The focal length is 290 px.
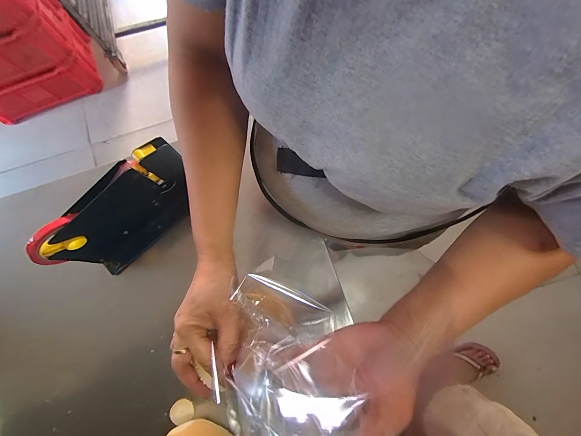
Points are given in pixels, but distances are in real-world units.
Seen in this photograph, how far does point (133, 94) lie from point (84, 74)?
189mm

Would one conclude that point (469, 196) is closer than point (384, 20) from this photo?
No

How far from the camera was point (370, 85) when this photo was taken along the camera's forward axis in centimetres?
17.6

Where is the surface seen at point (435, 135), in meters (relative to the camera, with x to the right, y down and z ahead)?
(0.089, -0.050, 0.174)

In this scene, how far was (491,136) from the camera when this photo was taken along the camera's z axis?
163 millimetres

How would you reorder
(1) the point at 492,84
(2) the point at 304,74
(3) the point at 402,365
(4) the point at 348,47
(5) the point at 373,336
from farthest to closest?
1. (5) the point at 373,336
2. (3) the point at 402,365
3. (2) the point at 304,74
4. (4) the point at 348,47
5. (1) the point at 492,84

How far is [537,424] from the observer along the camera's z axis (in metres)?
0.99

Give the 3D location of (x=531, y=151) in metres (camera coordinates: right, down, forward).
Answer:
(0.133, -0.037, 0.158)

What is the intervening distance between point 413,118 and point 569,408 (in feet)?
4.82

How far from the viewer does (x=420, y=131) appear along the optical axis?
0.579ft

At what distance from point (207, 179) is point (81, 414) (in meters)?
0.43

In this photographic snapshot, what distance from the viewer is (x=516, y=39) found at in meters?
0.13

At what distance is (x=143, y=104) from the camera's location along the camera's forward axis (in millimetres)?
1285

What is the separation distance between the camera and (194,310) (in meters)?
0.27

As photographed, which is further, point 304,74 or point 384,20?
point 304,74

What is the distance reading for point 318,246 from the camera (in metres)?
0.47

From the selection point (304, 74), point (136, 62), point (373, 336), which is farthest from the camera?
point (136, 62)

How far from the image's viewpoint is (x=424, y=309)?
271 millimetres

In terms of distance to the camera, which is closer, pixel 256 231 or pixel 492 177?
pixel 492 177

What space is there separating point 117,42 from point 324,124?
150.9cm

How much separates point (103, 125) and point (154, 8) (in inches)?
27.58

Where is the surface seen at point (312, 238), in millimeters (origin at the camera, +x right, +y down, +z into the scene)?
(36, 34, 476)

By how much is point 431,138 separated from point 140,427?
538 mm
